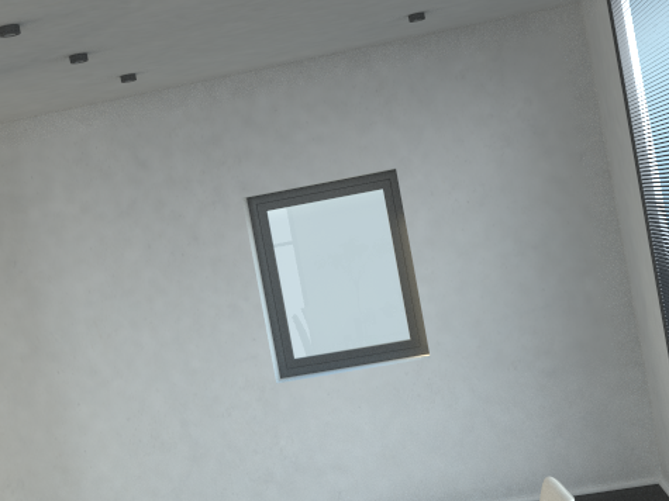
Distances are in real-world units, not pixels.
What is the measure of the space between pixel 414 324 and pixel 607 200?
130 cm

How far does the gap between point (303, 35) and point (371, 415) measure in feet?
7.52

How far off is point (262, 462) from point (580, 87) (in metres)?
2.79

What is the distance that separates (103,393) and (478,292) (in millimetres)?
2274

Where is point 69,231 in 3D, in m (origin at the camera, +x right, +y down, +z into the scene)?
(-1.57, -0.11, 7.31)

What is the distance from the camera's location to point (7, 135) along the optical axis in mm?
7314

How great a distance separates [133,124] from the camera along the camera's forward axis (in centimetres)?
726

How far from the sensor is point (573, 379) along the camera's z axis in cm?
714

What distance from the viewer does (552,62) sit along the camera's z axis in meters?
7.07

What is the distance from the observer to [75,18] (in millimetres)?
4615

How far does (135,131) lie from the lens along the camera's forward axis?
725 cm

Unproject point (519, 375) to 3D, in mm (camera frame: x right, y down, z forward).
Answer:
(1037, 707, 7157)

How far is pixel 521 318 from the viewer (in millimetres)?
7140

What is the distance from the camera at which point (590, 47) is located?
6917 mm

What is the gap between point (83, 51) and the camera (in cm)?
536

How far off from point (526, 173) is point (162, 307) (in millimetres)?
2218

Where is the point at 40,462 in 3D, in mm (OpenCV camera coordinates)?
(-1772, 1277, 7382)

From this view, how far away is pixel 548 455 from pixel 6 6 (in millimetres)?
4279
